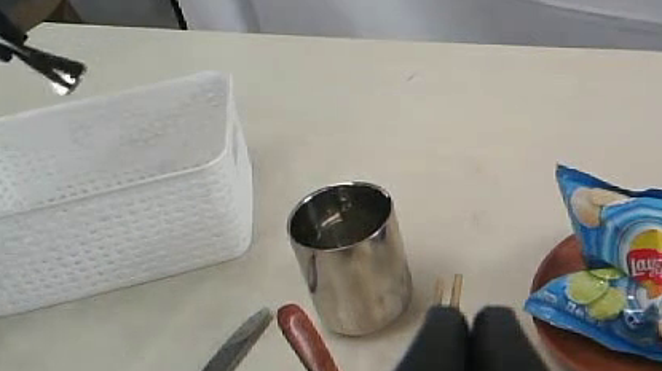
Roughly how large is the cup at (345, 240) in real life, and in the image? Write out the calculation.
True size ≈ 9.8 cm
Edge pixels: (332, 185), (368, 332)
Apparent size = √((368 - 332)² + (332 - 185)²) = 151 px
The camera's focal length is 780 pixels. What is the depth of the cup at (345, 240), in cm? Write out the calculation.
Depth = focal length · true size / apparent size = 780 · 9.8 / 151 = 50.6 cm
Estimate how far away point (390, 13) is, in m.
1.14
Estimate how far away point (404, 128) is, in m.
0.70
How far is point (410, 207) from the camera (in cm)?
60.6
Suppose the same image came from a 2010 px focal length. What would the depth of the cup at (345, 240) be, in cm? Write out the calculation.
Depth = focal length · true size / apparent size = 2010 · 9.8 / 151 = 130.5 cm
